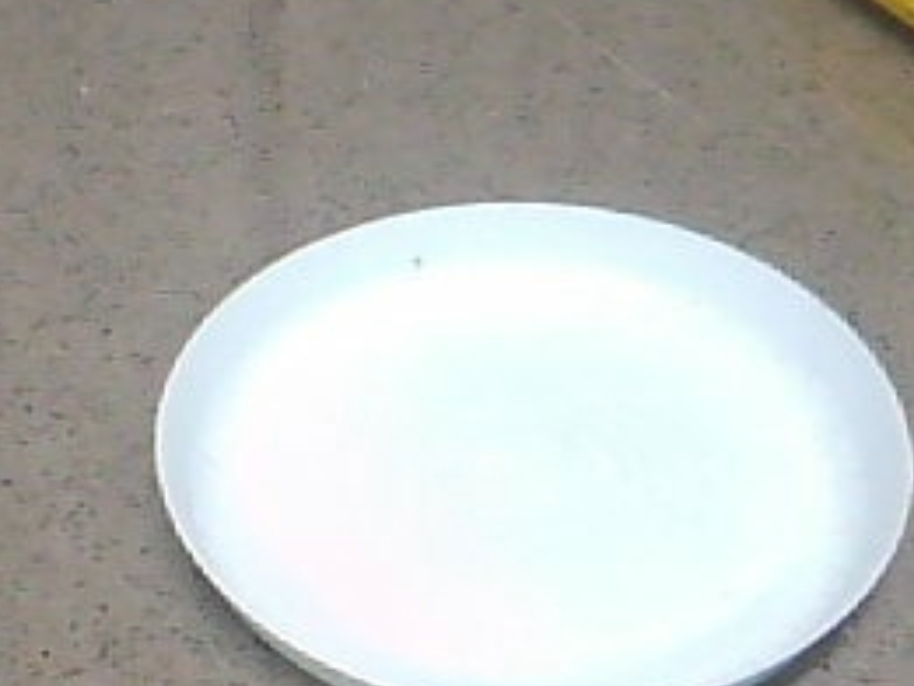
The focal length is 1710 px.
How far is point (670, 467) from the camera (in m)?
0.43
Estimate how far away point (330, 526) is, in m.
0.42
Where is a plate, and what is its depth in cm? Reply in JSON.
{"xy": [541, 467], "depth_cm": 43.3}
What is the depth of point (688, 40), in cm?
57.7
